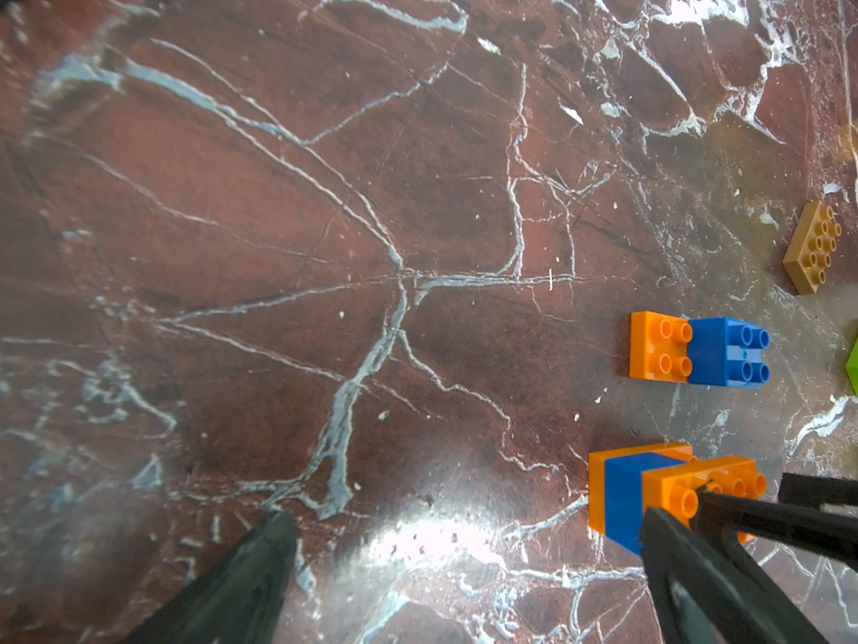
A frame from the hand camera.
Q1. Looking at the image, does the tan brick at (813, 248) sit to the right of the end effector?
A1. Yes

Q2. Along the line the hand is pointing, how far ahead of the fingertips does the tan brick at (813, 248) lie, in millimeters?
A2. 192 mm

